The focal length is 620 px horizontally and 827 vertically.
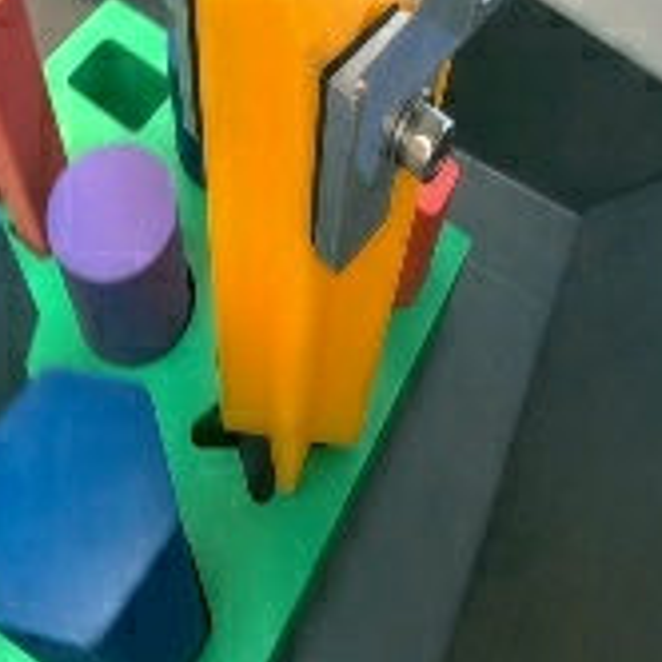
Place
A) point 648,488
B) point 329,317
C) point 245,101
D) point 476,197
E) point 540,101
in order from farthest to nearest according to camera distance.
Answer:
point 476,197 > point 540,101 > point 648,488 > point 329,317 > point 245,101

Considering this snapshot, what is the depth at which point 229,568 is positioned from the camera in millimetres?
231

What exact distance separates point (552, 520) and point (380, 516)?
72 millimetres

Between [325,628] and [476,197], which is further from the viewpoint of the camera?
[476,197]

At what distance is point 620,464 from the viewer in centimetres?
26.8

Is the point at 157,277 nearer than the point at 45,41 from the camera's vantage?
Yes

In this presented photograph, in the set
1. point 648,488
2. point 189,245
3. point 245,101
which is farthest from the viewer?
point 189,245

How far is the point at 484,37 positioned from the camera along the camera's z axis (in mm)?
342

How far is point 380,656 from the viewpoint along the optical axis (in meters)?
0.27

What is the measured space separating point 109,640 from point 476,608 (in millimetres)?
184

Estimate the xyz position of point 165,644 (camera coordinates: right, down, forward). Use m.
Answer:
(-0.046, 0.065, 0.170)

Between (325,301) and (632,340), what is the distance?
18.3 centimetres

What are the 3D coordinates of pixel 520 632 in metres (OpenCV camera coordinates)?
(0.072, 0.087, 0.257)

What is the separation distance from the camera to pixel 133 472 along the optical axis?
0.449 feet

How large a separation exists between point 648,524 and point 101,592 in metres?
0.20

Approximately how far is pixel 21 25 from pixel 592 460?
0.26 m

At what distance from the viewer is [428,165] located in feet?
0.38

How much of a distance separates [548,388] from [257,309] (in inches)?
7.32

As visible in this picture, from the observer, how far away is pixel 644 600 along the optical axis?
0.767ft

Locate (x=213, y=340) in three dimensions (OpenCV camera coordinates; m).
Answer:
(-0.051, 0.003, 0.263)

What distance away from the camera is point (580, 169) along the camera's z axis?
35.9 centimetres

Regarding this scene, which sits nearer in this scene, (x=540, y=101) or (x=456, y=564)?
(x=456, y=564)

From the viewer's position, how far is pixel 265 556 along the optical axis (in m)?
0.23
